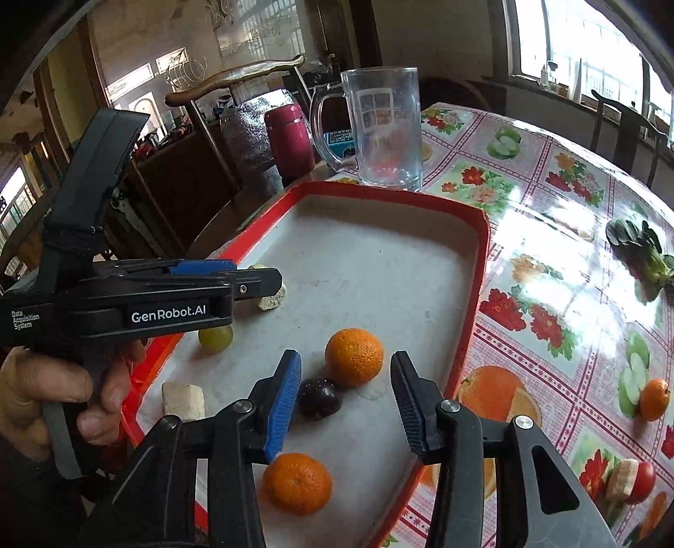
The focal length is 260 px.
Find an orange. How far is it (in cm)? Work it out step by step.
Location: (354, 354)
Endpoints: (324, 357), (383, 357)
Size in the image = 383 − 324 = 59 px
True size ≈ 3.4 cm
Depth = focal length × true size ÷ size in the image = 260 × 3.4 ÷ 59 = 15.0 cm
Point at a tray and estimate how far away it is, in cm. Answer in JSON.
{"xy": [389, 263], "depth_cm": 21.5}
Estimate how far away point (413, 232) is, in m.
0.232
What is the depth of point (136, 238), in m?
0.854
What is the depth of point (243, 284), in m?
0.144
